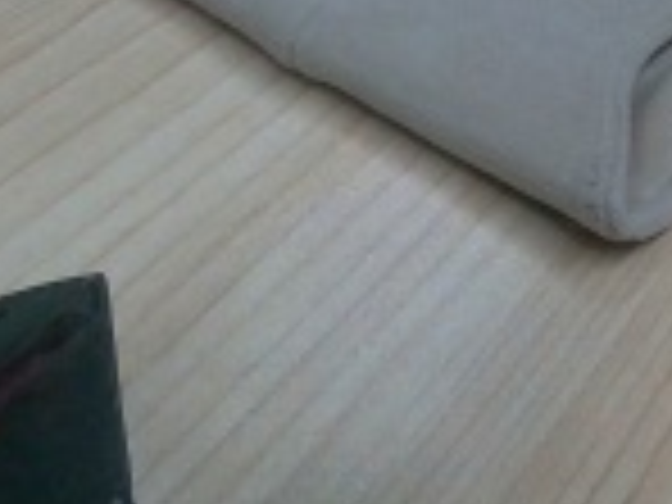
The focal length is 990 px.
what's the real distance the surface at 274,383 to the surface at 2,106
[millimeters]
64 mm.
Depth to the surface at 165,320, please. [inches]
5 in.
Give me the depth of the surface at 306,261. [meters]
0.14 m.
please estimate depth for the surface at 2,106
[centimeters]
16 cm.
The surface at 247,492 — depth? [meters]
0.12 m.
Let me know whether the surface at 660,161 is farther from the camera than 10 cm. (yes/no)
Yes.
